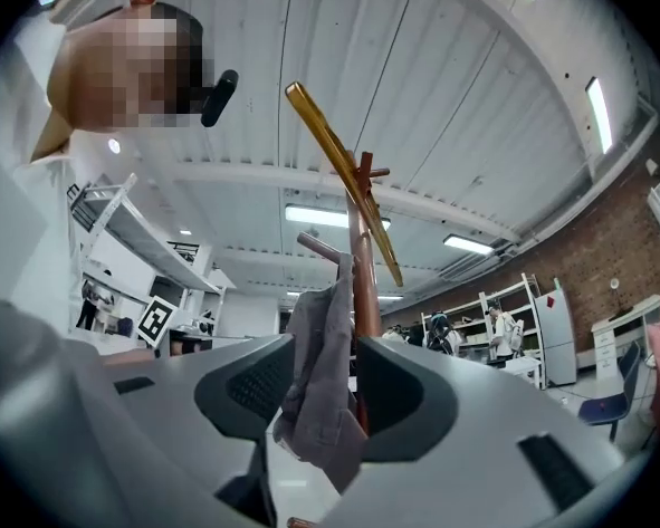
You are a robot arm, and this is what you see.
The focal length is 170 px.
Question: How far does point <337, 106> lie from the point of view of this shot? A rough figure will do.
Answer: 106 centimeters.

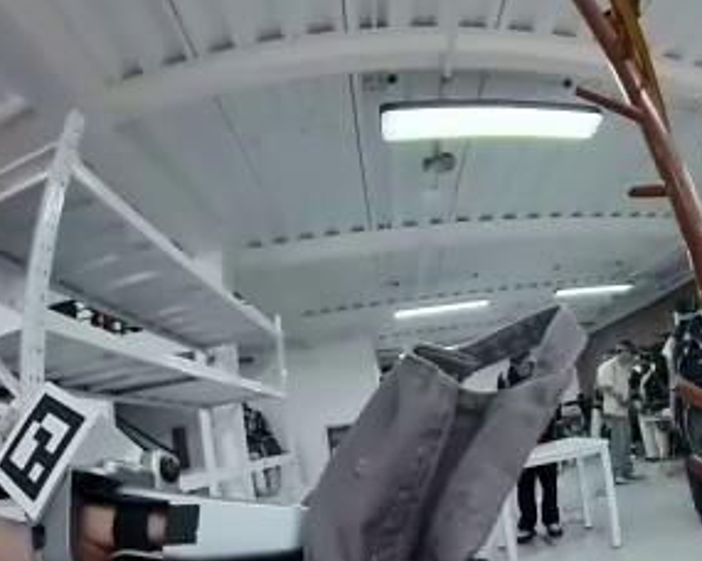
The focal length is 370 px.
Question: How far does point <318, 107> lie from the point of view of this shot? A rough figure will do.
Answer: 231 centimeters.

